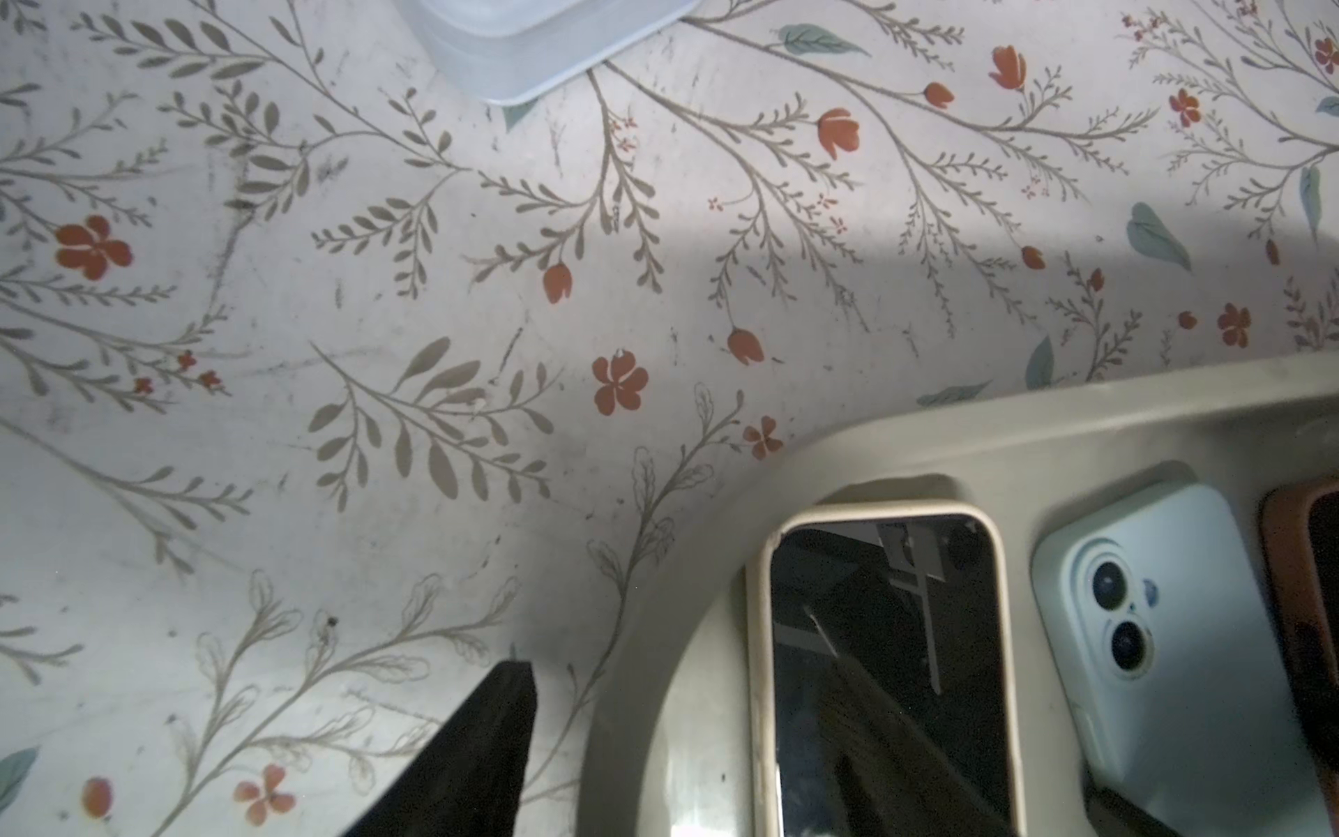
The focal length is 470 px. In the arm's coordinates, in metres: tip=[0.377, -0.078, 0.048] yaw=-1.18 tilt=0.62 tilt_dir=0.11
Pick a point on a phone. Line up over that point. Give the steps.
Phone: pixel (1155, 617)
Spot straight below the gripper: (643, 629)
Offset right in the picture: about 0.157 m
Offset up in the picture: about -0.001 m
Picture right, in the arm's axes = (cos(yaw), sin(yaw)) = (cos(-1.18), sin(-1.18)) = (0.381, -0.925)
Picture up, in the arm's axes = (-sin(yaw), cos(yaw)) = (0.925, 0.381)
Move = offset right * picture right + offset up * picture up = 0.157 * (0.381, -0.925) + (-0.001) * (0.925, 0.381) = (0.059, -0.146) m
Target = tip + move = (0.377, -0.078) + (0.059, -0.146) = (0.436, -0.224) m
Length of the move = sqrt(0.059^2 + (-0.146)^2) = 0.157 m
Already lined up (within 0.02 m)? 0.157 >= 0.02, so no
